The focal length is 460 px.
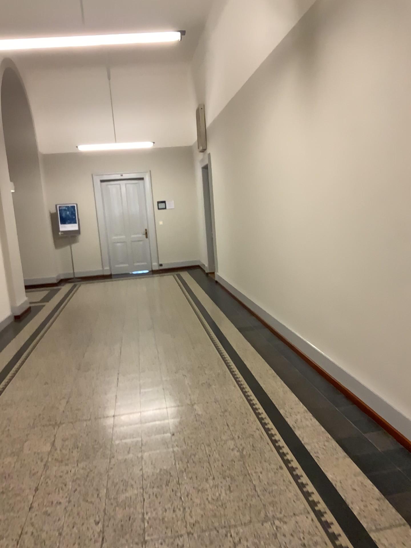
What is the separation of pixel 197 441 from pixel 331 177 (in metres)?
2.14

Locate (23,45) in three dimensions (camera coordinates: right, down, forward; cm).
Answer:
(-134, -165, 339)

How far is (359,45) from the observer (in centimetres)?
289

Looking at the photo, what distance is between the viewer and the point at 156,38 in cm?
361

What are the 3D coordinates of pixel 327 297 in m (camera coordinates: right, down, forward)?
(1.01, 0.24, 3.77)

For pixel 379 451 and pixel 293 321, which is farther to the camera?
pixel 293 321

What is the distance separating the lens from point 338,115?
128 inches

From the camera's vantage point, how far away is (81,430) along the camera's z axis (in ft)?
10.7

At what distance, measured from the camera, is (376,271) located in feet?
9.70

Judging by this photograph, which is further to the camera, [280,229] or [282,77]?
[280,229]

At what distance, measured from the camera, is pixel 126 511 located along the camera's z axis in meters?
2.35

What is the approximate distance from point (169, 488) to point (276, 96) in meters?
3.68

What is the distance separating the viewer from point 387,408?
293 centimetres

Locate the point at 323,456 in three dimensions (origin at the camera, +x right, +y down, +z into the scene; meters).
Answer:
(0.70, 1.12, 2.72)

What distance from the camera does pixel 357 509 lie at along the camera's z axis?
2232 millimetres

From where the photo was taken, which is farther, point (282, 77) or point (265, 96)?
point (265, 96)

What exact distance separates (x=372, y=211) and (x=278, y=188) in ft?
6.38

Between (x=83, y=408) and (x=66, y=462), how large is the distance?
78 cm

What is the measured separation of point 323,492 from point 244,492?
41 cm

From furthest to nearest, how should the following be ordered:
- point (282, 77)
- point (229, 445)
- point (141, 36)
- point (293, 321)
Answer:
point (293, 321) > point (282, 77) > point (141, 36) > point (229, 445)

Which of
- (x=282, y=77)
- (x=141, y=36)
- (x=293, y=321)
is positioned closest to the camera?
(x=141, y=36)

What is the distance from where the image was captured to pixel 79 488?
2576 millimetres

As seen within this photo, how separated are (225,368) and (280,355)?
651 mm
